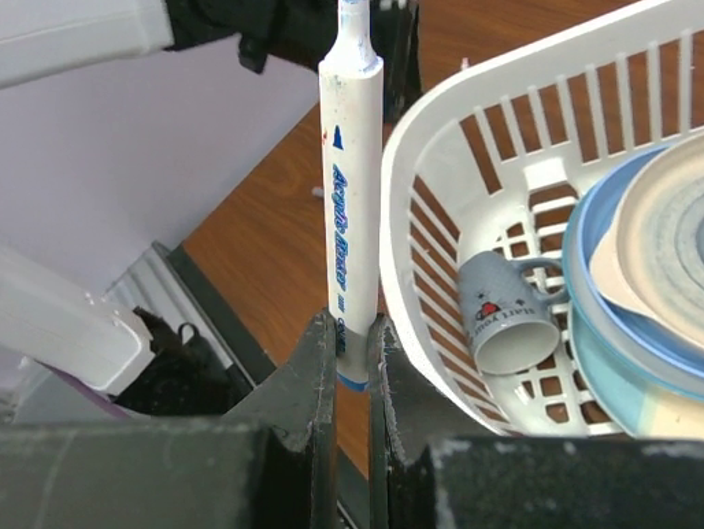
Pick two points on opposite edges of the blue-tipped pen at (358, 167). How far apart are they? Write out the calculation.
True span ≈ 1.2 cm
Edges: (323, 167), (380, 167)
Span in pixels = 380 - 323 = 57 px
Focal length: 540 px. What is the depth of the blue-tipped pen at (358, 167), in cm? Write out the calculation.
Distance from the camera = focal length · true span / span in pixels = 540 · 1.2 / 57 = 11.4 cm
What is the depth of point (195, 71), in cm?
66.8
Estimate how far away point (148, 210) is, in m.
0.729
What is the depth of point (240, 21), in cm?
33.6
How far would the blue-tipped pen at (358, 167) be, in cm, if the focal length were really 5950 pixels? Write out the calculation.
Distance from the camera = focal length · true span / span in pixels = 5950 · 1.2 / 57 = 125.3 cm
